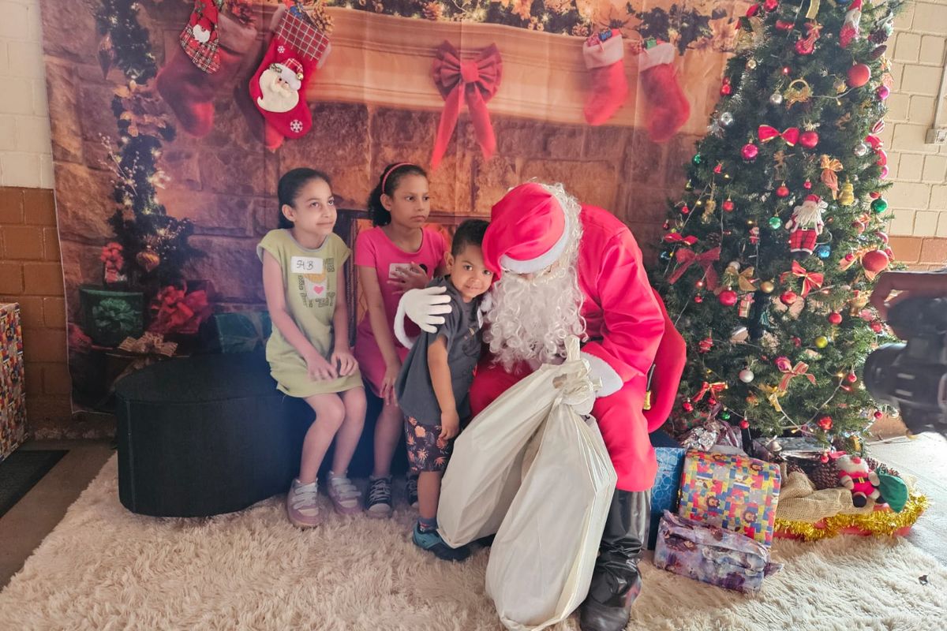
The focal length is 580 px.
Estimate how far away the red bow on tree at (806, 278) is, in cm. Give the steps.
Endpoints: (791, 262), (821, 287)
Actual size: about 14.0 cm
Apparent size = sqrt((821 - 791)^2 + (287 - 262)^2) = 39 px
Depth = focal length * actual size / apparent size = 580 * 14.0 / 39 = 208.2 cm
